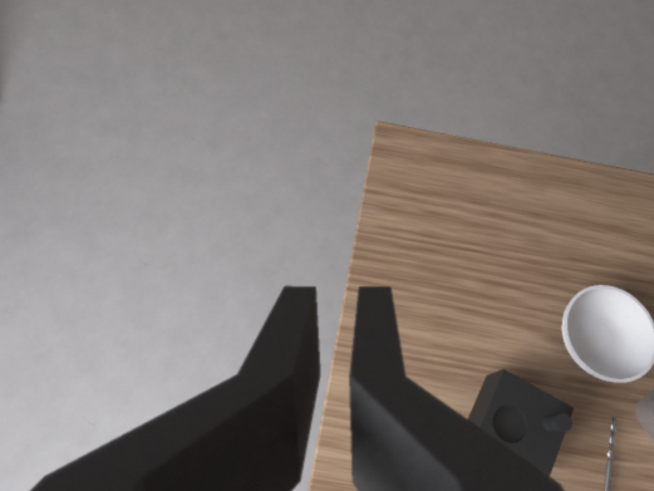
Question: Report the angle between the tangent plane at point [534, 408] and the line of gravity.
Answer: 90°

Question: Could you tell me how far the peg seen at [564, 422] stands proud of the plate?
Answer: 1.0 in

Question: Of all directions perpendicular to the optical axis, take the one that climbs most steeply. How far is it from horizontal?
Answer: 21°

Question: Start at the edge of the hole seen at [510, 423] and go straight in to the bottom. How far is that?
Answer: 0.2 in

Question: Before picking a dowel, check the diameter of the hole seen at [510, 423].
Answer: 1.1 in

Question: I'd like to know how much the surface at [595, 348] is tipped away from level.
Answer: 0°

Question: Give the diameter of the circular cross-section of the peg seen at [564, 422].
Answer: 0.5 in

